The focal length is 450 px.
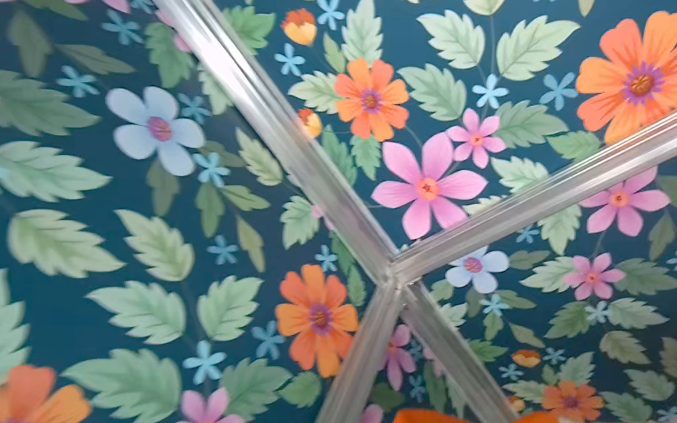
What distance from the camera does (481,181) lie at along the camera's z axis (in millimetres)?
504

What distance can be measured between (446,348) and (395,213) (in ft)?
0.68

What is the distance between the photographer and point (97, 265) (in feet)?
1.22

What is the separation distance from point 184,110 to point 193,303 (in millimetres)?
193

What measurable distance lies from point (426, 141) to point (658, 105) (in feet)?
0.78

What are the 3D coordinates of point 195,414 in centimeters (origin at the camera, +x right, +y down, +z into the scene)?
(-11.0, 15.2, 37.0)

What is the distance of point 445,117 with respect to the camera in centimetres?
48.4

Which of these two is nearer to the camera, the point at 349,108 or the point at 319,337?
the point at 319,337

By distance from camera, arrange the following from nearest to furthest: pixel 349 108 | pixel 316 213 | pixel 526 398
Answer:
pixel 349 108 < pixel 316 213 < pixel 526 398

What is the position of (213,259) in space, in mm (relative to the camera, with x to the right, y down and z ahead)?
(-113, 44, 444)

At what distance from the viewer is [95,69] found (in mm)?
444

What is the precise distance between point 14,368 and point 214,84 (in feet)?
1.08

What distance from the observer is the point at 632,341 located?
1.715 feet

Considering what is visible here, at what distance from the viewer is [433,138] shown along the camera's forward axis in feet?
1.65

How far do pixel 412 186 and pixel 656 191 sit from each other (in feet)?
0.90

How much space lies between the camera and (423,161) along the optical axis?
1.709ft

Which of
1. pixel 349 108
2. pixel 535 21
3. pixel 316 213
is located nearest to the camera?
pixel 535 21

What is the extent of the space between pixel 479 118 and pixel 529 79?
0.209 ft

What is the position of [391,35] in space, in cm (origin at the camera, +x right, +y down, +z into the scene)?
(5.8, -16.9, 46.7)

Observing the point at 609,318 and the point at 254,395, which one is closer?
the point at 254,395

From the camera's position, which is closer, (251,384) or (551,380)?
(251,384)

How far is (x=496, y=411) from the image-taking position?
64.5 centimetres

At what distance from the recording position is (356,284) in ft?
1.87
